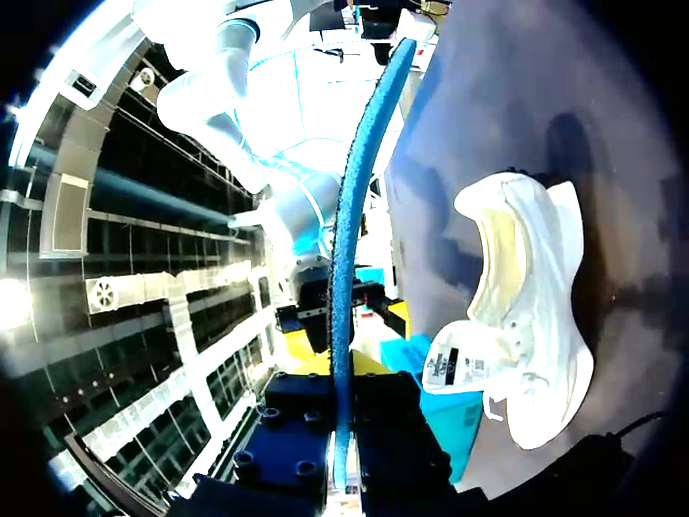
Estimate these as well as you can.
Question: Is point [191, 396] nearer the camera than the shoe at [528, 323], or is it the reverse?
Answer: The shoe at [528, 323].

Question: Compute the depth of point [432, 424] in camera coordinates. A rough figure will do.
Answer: About 29 cm.

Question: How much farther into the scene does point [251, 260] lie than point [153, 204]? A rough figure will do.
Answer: About 377 cm.

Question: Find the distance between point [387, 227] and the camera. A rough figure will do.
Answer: About 146 cm.

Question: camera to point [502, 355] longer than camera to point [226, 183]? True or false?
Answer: False.

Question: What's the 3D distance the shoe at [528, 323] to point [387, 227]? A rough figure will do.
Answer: About 138 cm.

